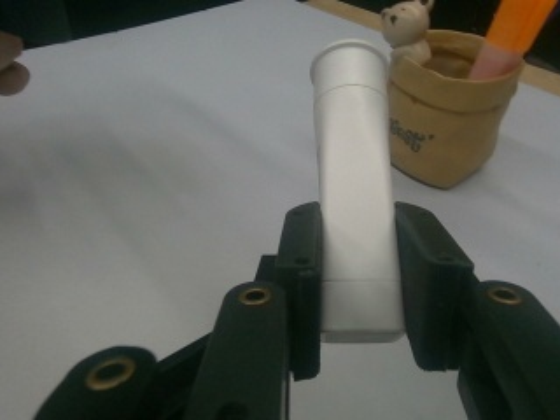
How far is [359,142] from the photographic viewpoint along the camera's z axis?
91 mm

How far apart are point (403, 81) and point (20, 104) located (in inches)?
13.20

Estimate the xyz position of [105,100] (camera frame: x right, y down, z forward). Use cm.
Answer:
(-15.7, -9.9, 35.9)

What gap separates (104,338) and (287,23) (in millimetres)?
445

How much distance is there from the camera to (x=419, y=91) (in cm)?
21.5

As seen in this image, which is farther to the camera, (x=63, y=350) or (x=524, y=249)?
(x=524, y=249)

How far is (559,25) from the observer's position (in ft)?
4.93

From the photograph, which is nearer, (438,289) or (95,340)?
(438,289)

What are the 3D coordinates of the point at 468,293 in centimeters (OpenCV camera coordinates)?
(3.3, 1.5, 6.4)

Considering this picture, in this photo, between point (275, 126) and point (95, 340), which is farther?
point (275, 126)

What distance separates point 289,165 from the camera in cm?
27.6

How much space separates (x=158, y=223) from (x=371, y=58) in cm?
17.8

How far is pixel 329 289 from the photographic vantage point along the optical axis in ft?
0.26

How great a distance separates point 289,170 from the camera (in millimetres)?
272

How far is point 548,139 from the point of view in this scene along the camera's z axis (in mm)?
282

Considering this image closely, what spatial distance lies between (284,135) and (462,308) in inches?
10.00

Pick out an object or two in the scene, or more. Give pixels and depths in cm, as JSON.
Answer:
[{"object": "white tube", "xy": [350, 195], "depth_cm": 8.5}]

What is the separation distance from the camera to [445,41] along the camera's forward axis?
0.797 ft
